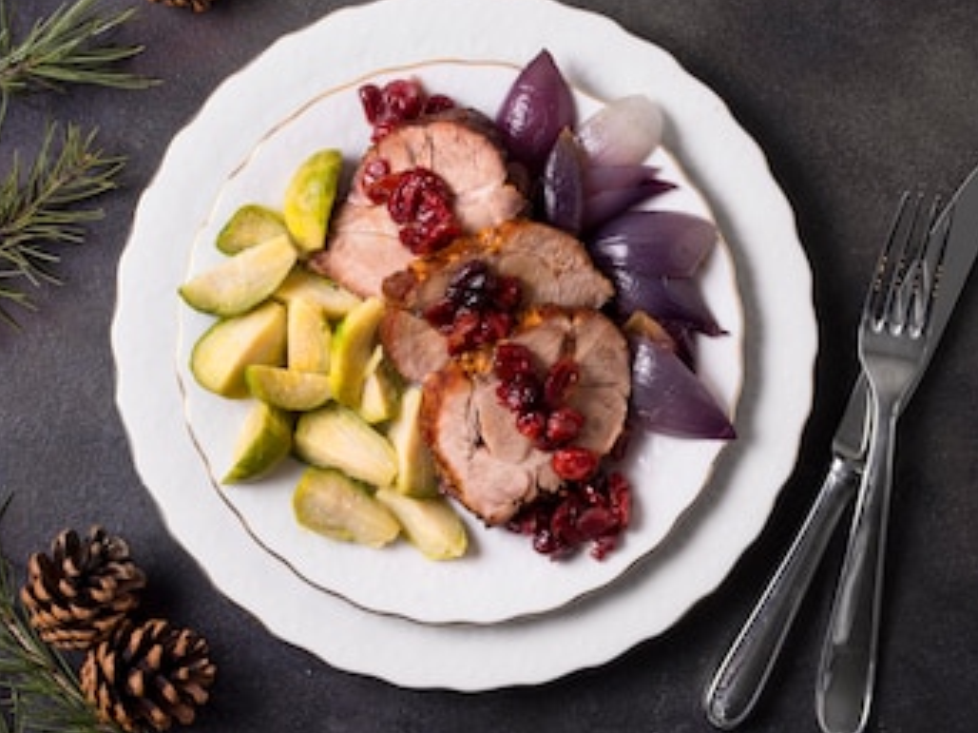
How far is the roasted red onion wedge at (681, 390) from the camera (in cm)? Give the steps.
Edge pixels: (634, 313), (730, 440)
Actual size ≈ 5.9 cm
Size in pixels = √((730 − 634)² + (440 − 313)²) = 159 px
Focal length ≈ 2360 px
Distance = focal length × actual size ÷ size in pixels = 2360 × 5.9 ÷ 159 = 87.6 cm
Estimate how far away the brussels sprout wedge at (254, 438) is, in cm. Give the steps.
Edge pixels: (266, 403), (233, 484)
Actual size ≈ 3.2 cm
Size in pixels = √((266 − 233)² + (484 − 403)²) = 87 px
Distance = focal length × actual size ÷ size in pixels = 2360 × 3.2 ÷ 87 = 86.8 cm
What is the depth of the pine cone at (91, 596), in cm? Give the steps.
Edge pixels: (27, 620), (131, 550)
Actual size ≈ 4.9 cm
Size in pixels = √((131 − 27)² + (620 − 550)²) = 125 px
Distance = focal length × actual size ÷ size in pixels = 2360 × 4.9 ÷ 125 = 92.5 cm
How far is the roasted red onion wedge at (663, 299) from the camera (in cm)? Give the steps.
Edge pixels: (617, 302), (727, 331)
Actual size ≈ 4.3 cm
Size in pixels = √((727 − 617)² + (331 − 302)²) = 114 px
Distance = focal length × actual size ÷ size in pixels = 2360 × 4.3 ÷ 114 = 89.0 cm
